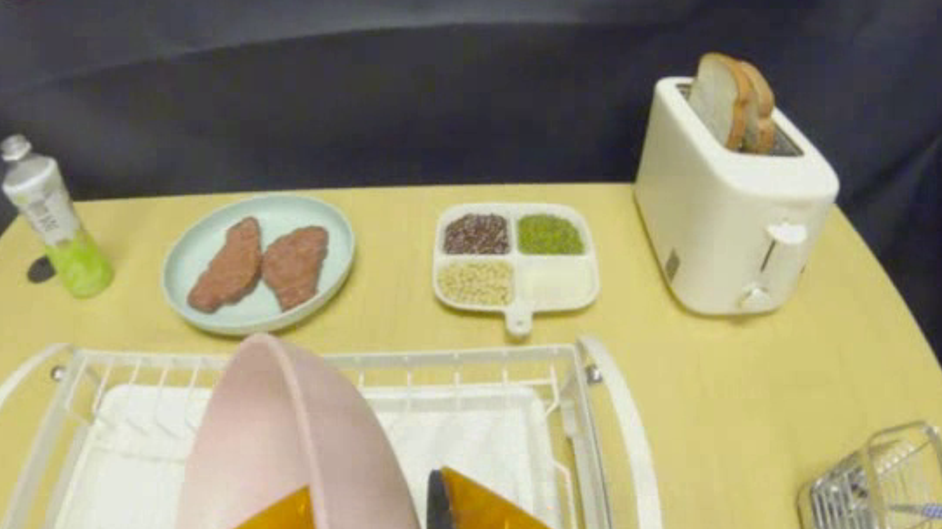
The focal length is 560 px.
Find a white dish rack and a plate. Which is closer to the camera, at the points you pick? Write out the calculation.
White dish rack: pixel (484, 413), depth ~ 41.5 cm
Plate: pixel (282, 213), depth ~ 63.9 cm
Depths: 41.5 < 63.9
Answer: white dish rack
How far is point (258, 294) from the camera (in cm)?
54.3
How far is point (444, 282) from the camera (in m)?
0.536
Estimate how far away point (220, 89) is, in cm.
65.7
